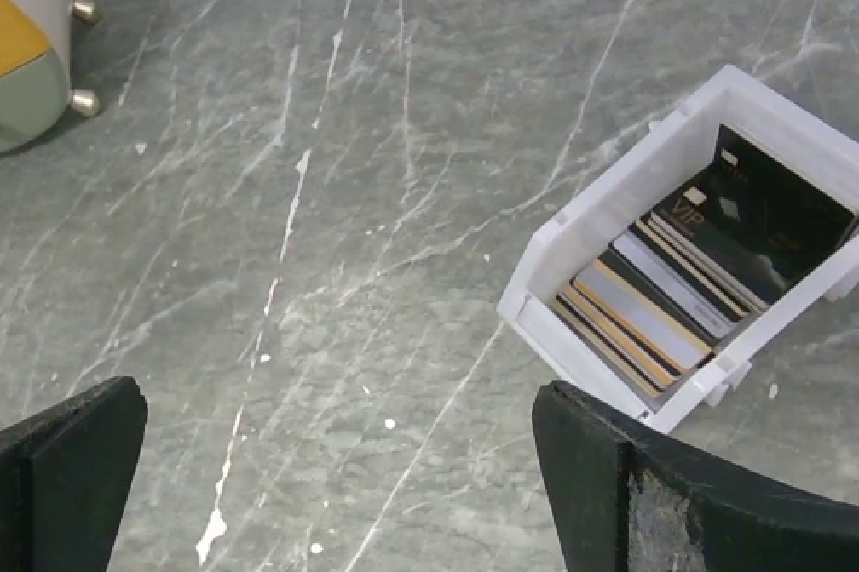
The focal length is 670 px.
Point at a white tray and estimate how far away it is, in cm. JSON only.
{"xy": [851, 172], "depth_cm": 32.8}
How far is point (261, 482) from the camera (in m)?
0.470
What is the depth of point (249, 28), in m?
0.621
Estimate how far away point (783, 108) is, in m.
0.344
